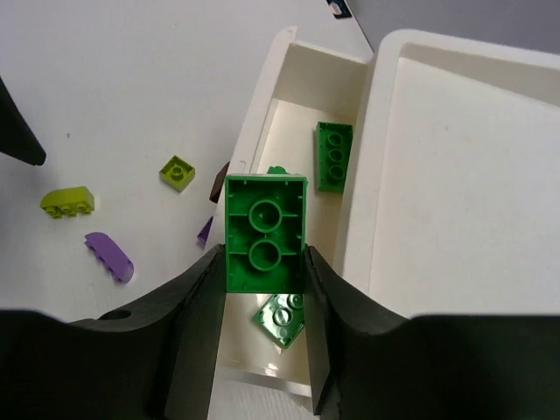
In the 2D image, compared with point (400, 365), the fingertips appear higher.
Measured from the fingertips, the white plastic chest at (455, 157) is 16 centimeters away.
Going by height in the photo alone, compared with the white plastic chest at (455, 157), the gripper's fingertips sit lower.
